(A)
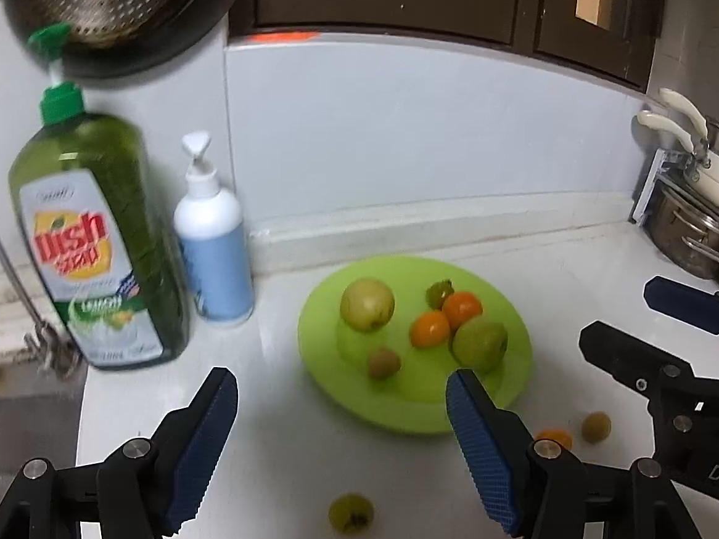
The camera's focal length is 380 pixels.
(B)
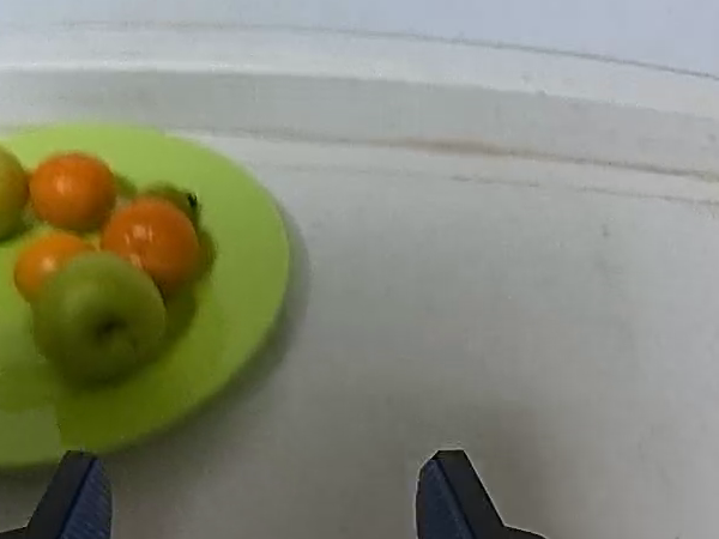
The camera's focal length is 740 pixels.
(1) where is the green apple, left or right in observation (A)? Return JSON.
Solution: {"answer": "right"}
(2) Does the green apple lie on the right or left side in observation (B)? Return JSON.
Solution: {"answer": "left"}
